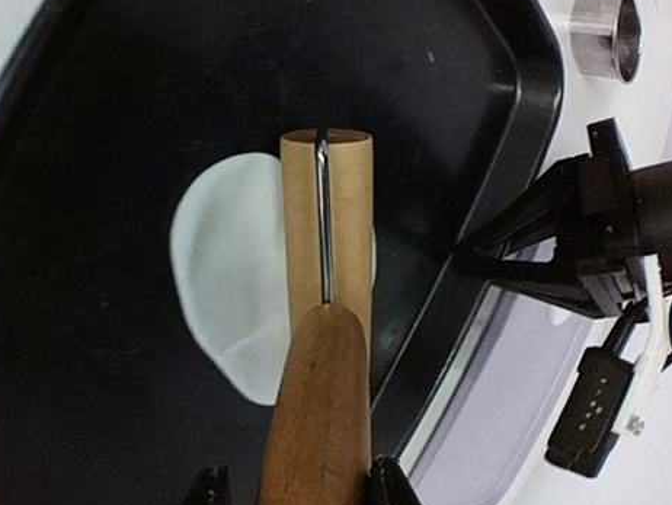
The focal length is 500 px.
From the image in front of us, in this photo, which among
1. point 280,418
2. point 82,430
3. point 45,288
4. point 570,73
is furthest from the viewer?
point 570,73

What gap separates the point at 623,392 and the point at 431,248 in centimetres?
12.1

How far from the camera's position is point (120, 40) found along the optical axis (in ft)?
0.416

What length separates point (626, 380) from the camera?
0.573ft

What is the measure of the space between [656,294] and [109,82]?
21.9 centimetres

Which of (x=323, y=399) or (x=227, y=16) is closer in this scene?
(x=323, y=399)

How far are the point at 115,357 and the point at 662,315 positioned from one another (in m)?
0.215

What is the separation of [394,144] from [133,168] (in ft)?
0.386

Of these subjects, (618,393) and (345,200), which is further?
(618,393)

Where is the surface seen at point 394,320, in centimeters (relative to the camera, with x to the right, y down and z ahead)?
(3.0, 3.5, 25.5)

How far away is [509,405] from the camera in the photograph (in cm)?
41.3

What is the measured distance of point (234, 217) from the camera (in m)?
0.170

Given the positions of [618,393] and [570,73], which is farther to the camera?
[570,73]

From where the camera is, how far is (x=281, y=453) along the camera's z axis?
3.61 inches

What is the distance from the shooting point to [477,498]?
0.451 metres

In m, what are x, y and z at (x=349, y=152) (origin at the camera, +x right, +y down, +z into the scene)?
(0.004, -0.030, 0.149)

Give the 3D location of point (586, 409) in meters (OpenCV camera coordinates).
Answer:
(0.103, 0.064, 0.181)

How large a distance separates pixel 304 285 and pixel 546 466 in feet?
1.873

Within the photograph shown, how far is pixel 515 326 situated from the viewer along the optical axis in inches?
14.29

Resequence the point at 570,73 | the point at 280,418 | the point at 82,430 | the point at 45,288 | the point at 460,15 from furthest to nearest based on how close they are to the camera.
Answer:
the point at 570,73 > the point at 460,15 > the point at 82,430 > the point at 45,288 > the point at 280,418

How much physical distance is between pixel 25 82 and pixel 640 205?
0.757ft

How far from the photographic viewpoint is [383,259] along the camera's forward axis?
235mm

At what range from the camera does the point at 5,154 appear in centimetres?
11.5
